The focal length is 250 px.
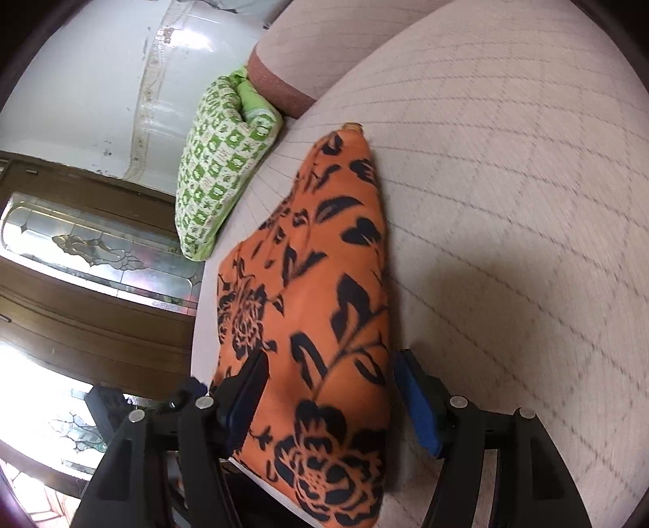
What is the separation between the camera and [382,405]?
110 millimetres

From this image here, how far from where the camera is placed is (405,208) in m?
0.167

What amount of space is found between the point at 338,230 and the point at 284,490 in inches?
6.51

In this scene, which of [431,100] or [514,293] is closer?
[514,293]

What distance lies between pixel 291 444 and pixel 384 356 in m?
0.070

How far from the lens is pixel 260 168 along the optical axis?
51.5cm

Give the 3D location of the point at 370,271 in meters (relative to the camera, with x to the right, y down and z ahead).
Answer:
(0.022, -0.008, 0.135)

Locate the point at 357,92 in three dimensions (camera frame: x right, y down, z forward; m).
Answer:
(0.038, -0.267, 0.271)

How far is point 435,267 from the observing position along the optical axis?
13.8cm

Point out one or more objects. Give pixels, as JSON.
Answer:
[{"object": "wooden glass-paned door", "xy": [81, 260]}]

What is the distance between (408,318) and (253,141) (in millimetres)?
471

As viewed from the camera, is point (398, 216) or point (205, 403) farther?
point (398, 216)

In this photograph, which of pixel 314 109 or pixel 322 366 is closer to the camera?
pixel 322 366

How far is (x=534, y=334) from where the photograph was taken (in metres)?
0.084

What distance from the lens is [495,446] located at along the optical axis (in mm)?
61

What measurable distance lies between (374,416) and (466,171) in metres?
0.151

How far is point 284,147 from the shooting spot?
1.456 ft

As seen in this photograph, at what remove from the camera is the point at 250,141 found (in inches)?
17.04
